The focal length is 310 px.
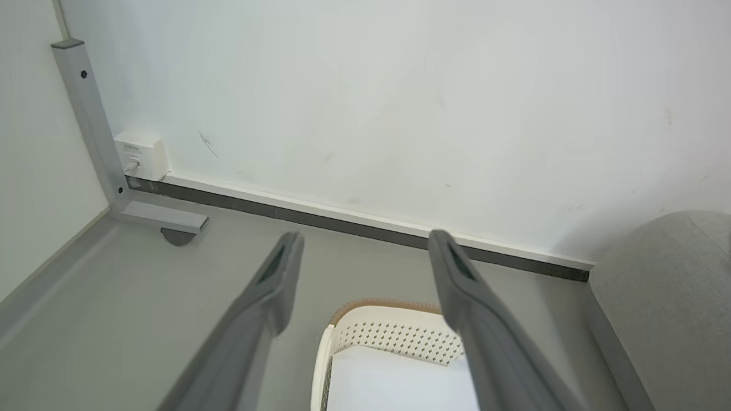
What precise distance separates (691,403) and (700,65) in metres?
0.543

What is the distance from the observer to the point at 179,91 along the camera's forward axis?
0.608 meters

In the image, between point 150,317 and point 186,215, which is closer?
point 150,317

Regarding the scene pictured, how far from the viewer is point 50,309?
0.488m

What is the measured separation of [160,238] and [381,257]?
496mm

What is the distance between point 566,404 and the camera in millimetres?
53

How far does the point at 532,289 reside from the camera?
762mm

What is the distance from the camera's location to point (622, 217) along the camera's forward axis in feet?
2.314

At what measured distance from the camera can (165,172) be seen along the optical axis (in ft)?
2.335

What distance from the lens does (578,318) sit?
28.20 inches

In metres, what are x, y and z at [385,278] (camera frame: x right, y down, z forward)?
(0.046, 0.166, 0.701)

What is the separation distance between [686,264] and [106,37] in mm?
1083

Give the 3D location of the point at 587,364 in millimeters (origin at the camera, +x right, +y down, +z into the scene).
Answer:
(463, 331, 624)

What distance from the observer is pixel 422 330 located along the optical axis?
492 millimetres

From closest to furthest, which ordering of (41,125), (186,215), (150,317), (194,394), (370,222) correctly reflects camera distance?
(194,394) < (41,125) < (150,317) < (186,215) < (370,222)

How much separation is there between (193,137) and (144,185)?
194mm

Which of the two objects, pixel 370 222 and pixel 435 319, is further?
pixel 370 222

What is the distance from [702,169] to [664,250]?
0.256 m

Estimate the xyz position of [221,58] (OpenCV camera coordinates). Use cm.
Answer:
(-26.6, -27.2, 56.8)

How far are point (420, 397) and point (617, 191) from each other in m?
0.601

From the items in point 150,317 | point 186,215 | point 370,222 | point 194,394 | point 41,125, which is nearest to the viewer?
point 194,394

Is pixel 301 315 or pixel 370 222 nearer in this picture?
pixel 301 315

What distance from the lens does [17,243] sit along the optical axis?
1.357 feet
